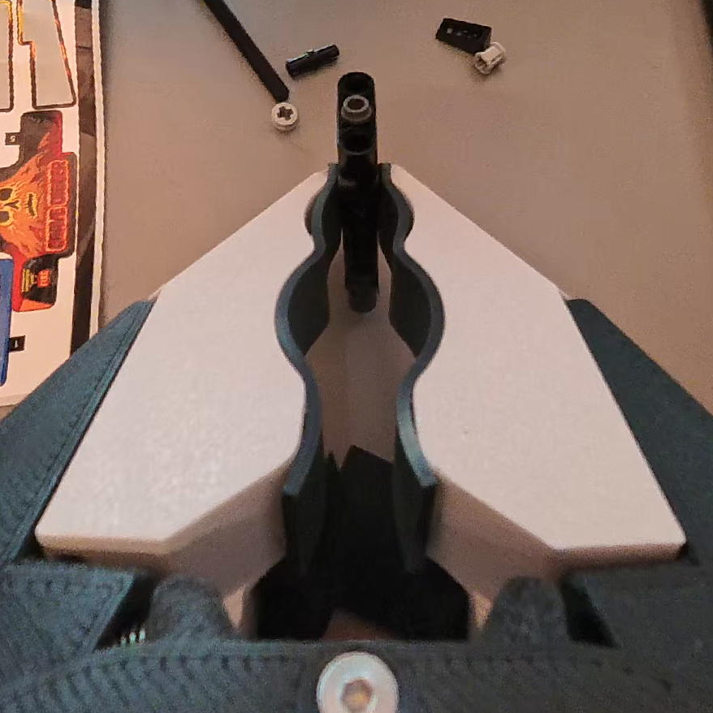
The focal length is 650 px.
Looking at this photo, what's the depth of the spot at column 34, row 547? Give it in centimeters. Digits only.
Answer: 6.8
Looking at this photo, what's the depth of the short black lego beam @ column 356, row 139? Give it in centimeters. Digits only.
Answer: 12.0
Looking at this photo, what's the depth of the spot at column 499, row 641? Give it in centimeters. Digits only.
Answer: 6.1
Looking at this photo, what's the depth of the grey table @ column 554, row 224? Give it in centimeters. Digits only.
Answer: 18.4
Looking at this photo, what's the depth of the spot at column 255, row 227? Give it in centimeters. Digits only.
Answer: 10.9
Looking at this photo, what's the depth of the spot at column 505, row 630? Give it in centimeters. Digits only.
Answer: 6.1
